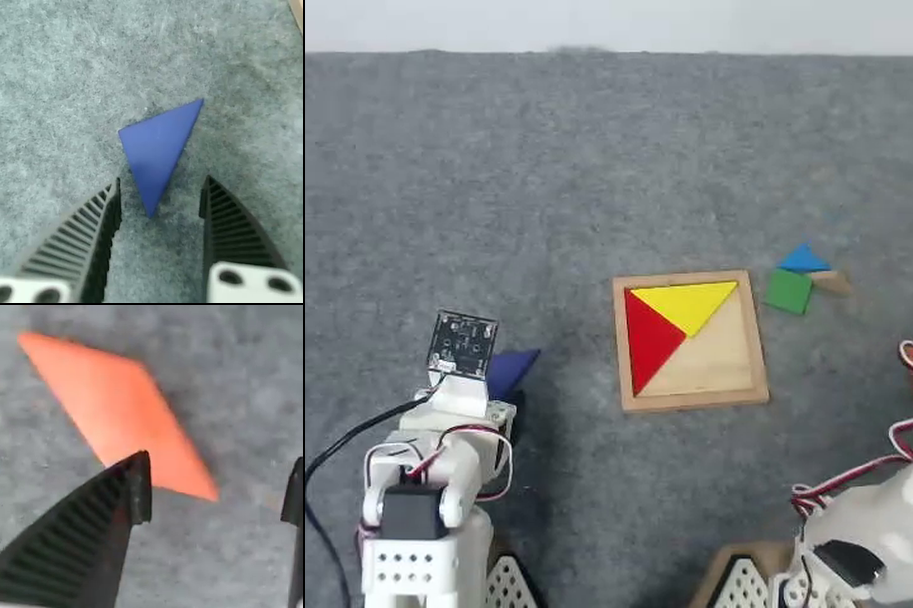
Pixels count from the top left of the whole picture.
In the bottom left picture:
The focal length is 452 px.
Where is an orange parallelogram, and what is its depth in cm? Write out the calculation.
Position in the image: (118, 412)
Edge pixels: (85, 440), (159, 389)
Apparent span = sqrt((159 - 85)^2 + (440 - 389)^2) = 90 px
Real span: about 2.9 cm
Depth = focal length * real span / apparent span = 452 * 2.9 / 90 = 14.6 cm
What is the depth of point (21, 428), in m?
0.146
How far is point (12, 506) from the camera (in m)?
0.155
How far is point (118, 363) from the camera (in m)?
0.137
